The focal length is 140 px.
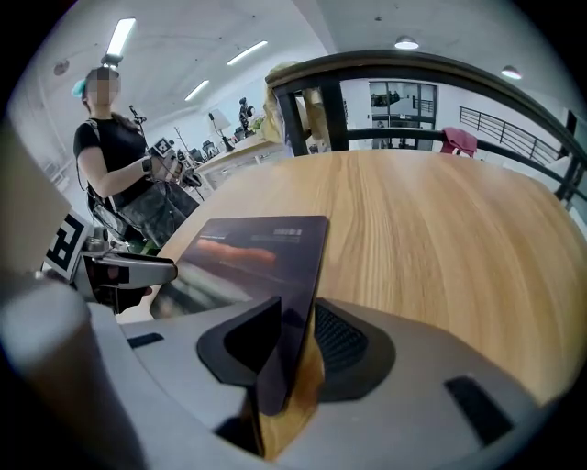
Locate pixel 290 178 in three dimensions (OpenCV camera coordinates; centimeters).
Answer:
(-1.8, -11.1, 28.0)

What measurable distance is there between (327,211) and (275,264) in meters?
0.097

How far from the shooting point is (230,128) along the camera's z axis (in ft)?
13.565

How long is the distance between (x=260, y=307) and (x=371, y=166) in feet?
0.949

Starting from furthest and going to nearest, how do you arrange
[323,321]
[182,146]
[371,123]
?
[371,123] > [182,146] > [323,321]

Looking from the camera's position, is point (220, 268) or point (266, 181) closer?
point (220, 268)

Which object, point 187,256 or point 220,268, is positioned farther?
point 187,256

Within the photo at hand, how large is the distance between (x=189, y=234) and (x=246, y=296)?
0.714ft

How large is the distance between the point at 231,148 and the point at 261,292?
1.282 m

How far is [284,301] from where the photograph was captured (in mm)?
114

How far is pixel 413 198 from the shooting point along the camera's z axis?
0.156 m

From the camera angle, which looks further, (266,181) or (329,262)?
(266,181)

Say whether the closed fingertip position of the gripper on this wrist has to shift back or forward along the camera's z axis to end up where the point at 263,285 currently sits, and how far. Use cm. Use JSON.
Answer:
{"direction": "forward", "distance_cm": 2.4}

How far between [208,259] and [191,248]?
0.220 feet

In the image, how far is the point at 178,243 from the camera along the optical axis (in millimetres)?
232

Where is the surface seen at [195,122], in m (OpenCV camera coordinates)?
(-3.839, -4.042, 3.625)

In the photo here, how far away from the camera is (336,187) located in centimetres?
21.5

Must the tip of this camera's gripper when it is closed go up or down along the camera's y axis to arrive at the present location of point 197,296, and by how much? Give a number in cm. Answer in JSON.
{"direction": "down", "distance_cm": 2.5}

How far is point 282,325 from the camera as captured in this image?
0.326 feet

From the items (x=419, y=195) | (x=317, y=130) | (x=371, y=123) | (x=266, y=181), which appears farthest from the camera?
(x=371, y=123)

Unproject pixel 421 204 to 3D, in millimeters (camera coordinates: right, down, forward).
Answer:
(163, -35, 146)

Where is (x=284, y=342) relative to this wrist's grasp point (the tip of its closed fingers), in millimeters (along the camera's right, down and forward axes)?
(-4, 34, -17)

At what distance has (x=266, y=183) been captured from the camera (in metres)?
0.298

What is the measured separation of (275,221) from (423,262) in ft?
0.592

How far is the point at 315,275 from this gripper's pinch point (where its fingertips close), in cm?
3.2

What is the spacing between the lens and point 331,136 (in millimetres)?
392

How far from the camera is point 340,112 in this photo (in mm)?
327
